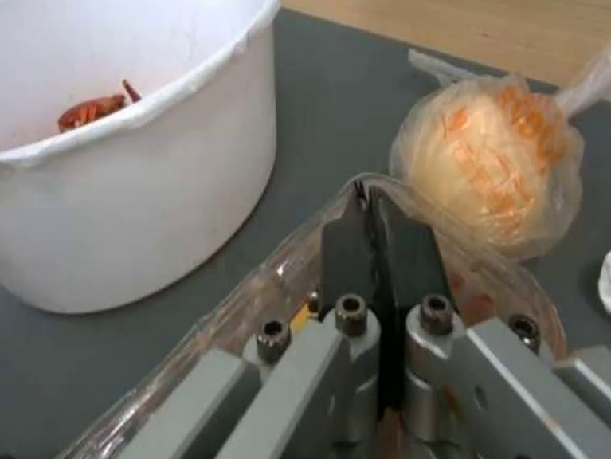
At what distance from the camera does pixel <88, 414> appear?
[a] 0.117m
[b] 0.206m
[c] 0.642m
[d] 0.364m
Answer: [b] 0.206m
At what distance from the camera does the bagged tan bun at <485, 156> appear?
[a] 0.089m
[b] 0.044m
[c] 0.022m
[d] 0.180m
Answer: [d] 0.180m
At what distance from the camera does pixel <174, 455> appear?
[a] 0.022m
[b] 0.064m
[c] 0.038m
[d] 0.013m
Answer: [b] 0.064m
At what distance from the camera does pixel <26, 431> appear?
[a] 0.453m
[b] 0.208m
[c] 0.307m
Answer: [b] 0.208m
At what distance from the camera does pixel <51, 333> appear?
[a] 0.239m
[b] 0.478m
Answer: [a] 0.239m
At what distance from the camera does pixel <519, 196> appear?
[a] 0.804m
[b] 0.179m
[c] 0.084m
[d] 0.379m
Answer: [b] 0.179m
